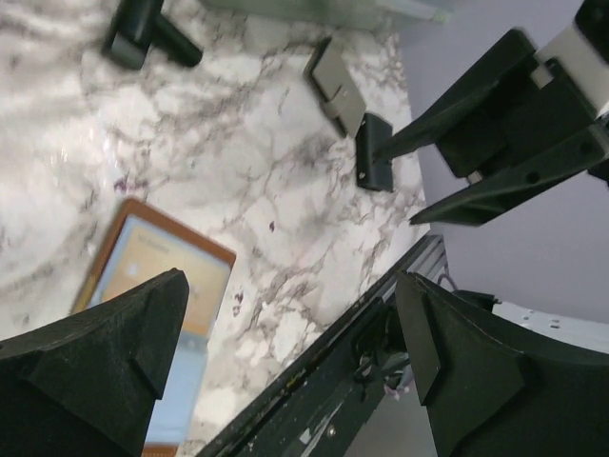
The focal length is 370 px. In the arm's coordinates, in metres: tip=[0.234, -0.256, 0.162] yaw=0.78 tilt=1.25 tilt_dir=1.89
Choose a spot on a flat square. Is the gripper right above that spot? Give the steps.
Flat square: pixel (335, 83)
Spot straight below the gripper: (111, 282)
Error right in the picture: about 0.239 m
Error up in the picture: about 0.239 m
Picture right, in the arm's axes = (cos(yaw), sin(yaw)) = (cos(0.78), sin(0.78)) = (0.711, 0.703)
Picture up, in the arm's axes = (-sin(yaw), cos(yaw)) = (-0.703, 0.711)
Move = error right * picture right + error up * picture up = 0.239 * (0.711, 0.703) + 0.239 * (-0.703, 0.711) = (0.002, 0.338) m
New position = tip + move = (0.234, -0.256) + (0.002, 0.338) = (0.236, 0.082) m
Distance to move = sqrt(0.002^2 + 0.338^2) = 0.338 m
Lined up (within 0.02 m)? 0.338 >= 0.02, so no
